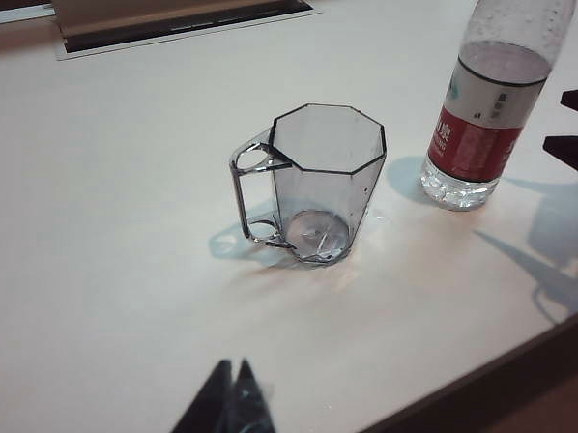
Only counting the approach direction, the bottle seen at x=521, y=17 is forward of the fingertip plane by 23.9 cm.
Measured left/right from the fingertips, the bottle seen at x=521, y=17 sits 16.2 cm to the right.
To line the gripper up with the bottle seen at x=521, y=17 in its own frame, it must move 4.6 cm up.
